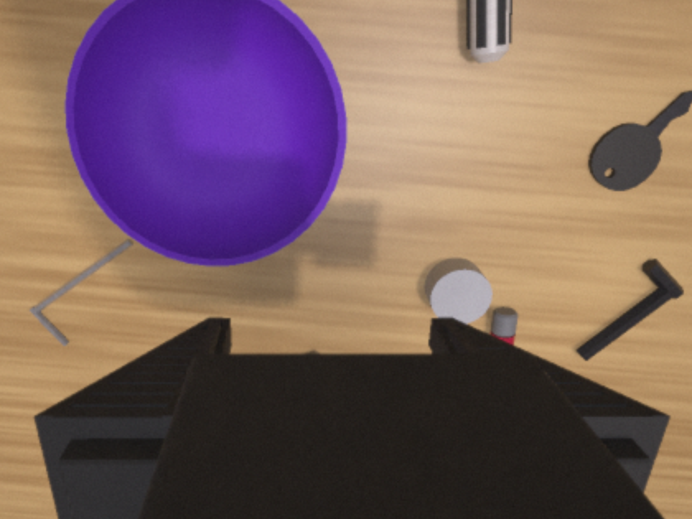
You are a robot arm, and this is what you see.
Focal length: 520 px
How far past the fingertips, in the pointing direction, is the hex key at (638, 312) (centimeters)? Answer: Close to 7.8 cm.
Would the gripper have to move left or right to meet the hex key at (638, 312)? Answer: Looks like right.
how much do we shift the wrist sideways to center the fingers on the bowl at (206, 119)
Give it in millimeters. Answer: Best guess: 44 mm left.
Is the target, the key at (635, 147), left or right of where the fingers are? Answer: The answer is right.
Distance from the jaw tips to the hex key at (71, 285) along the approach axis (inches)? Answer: 3.6 in.
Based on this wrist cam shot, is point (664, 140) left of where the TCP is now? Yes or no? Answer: No
